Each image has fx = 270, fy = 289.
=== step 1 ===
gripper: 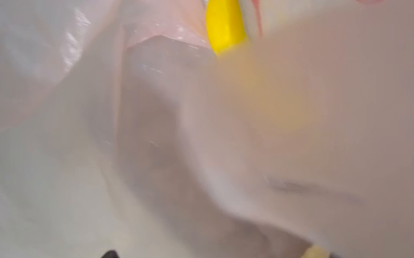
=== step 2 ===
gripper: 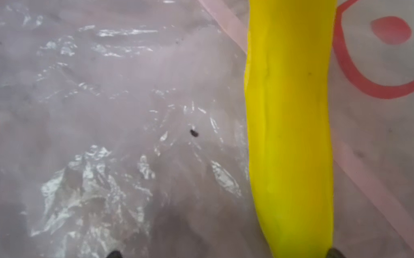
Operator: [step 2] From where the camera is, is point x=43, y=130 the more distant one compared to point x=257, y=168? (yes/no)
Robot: yes
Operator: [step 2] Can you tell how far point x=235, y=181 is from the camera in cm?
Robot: Its depth is about 12.2 centimetres.
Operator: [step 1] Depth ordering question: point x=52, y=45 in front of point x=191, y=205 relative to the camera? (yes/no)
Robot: no
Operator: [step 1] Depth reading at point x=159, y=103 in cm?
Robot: Its depth is about 26.0 centimetres.
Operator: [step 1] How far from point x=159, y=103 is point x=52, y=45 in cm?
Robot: Just about 12.9 centimetres.
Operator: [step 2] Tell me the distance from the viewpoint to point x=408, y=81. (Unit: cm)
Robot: Point x=408, y=81 sits about 12.5 centimetres away.
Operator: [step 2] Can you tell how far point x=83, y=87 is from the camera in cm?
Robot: Point x=83, y=87 sits about 12.2 centimetres away.
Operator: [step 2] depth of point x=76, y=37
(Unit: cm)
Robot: Approximately 12.2 centimetres.
